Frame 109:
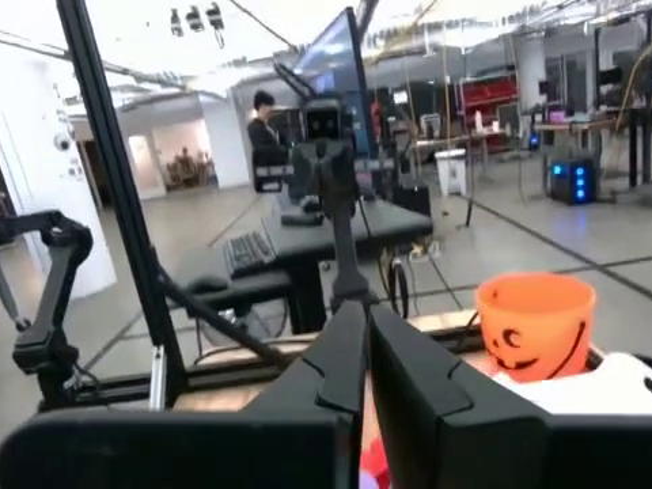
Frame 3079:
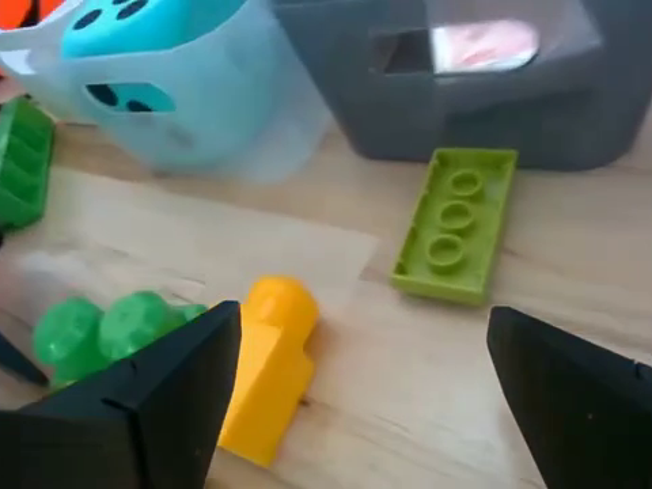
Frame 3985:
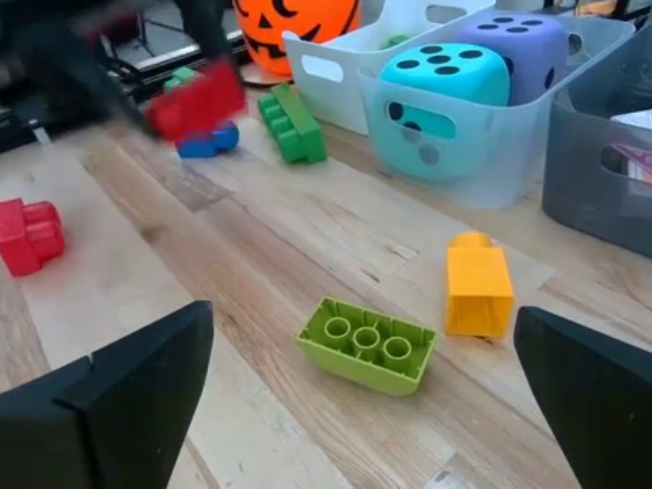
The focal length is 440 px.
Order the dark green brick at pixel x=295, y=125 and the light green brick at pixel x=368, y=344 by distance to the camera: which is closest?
Should be the light green brick.
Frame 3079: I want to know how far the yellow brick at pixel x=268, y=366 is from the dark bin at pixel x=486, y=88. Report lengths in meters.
Around 0.12m, point to point.
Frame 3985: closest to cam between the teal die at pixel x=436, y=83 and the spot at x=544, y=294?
The spot at x=544, y=294, it seems.
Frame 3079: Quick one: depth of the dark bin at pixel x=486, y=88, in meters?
Roughly 0.15m from the viewpoint.
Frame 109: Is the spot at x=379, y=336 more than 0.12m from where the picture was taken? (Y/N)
N
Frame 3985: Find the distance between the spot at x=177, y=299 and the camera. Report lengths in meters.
Approximately 0.29m.
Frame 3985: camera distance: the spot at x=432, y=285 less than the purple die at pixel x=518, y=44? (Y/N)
Y
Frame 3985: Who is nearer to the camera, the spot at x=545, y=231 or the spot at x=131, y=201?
The spot at x=545, y=231.
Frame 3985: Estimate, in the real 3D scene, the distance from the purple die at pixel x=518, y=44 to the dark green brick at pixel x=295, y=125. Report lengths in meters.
Straight line: 0.19m.
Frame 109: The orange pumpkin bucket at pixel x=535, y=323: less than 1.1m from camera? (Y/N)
Y
